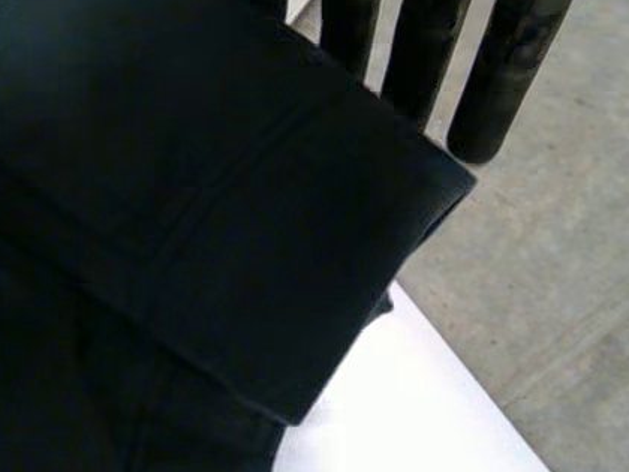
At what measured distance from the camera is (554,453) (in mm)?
565

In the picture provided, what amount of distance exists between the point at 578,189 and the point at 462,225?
118 millimetres

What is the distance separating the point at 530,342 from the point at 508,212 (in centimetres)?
13.5

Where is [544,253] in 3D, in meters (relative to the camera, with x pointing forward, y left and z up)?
(0.611, -0.225, -0.018)

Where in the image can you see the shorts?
(222,244)

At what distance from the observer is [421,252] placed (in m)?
0.684

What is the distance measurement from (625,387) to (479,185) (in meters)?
0.241

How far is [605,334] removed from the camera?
0.565 meters

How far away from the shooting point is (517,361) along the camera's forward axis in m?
0.602

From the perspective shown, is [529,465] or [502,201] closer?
[529,465]

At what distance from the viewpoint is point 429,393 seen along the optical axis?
1.576 ft

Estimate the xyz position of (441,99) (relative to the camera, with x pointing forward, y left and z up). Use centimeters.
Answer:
(71.5, -14.6, 15.9)

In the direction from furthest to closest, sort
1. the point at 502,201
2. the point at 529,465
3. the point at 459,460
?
the point at 502,201 → the point at 529,465 → the point at 459,460

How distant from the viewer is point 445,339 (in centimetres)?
64.5

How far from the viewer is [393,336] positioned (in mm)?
527

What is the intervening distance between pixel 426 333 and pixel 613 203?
0.695ft

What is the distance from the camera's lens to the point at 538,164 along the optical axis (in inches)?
24.99
